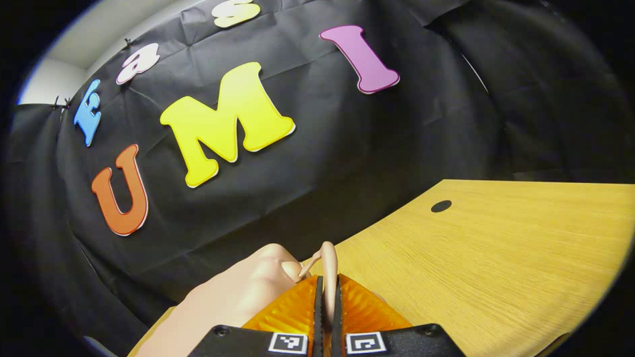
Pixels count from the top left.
1. depth of point (432, 112)
I need it in mm. Just the number.
534
2. What is the distance between the camera and point (185, 250)? I need it in mm. Just the number.
486
3. How far away does point (411, 92) sit from the point where this was shot? I need it in mm. Just the number.
531
4. please estimate depth for point (434, 179)
I need it in mm. Just the number.
541
